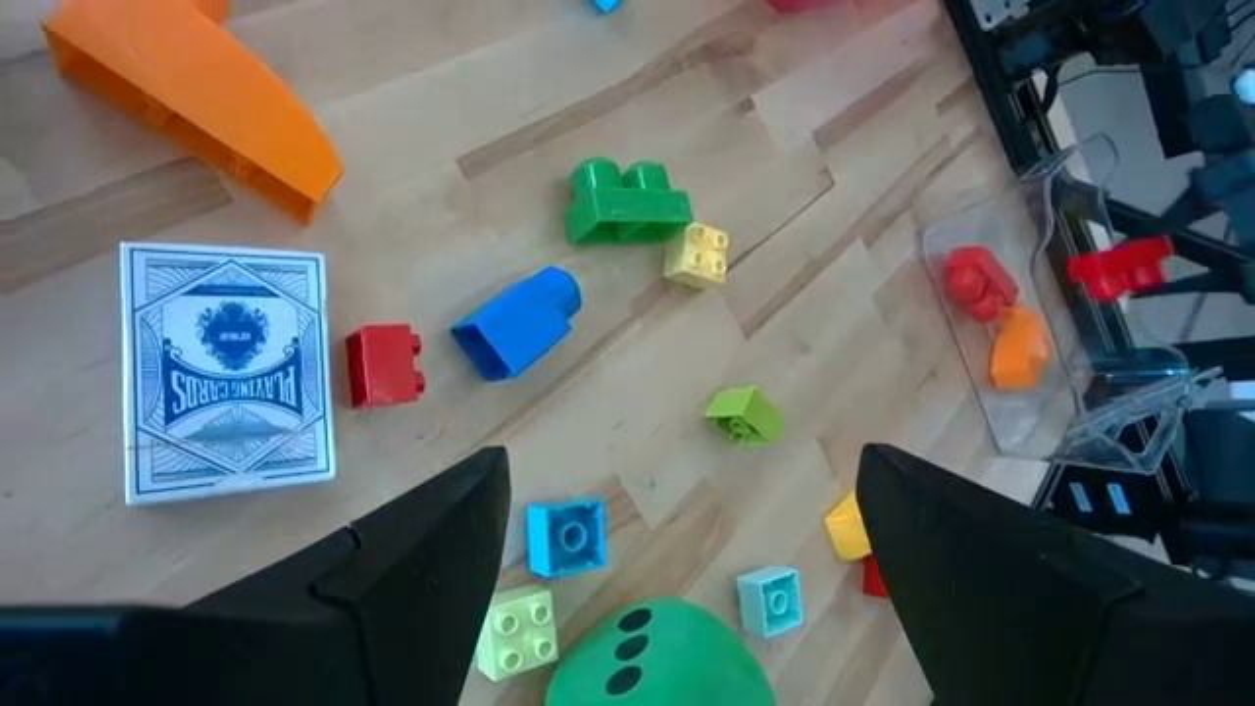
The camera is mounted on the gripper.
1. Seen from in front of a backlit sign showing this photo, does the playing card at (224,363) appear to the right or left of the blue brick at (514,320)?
left
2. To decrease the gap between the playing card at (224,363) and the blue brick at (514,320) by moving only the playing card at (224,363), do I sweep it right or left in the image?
right
